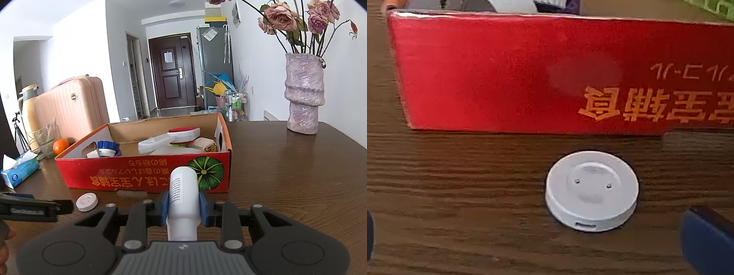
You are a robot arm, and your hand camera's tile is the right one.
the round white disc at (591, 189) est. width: 4 centimeters
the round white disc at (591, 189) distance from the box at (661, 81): 6 centimeters
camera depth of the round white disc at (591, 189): 21 centimeters
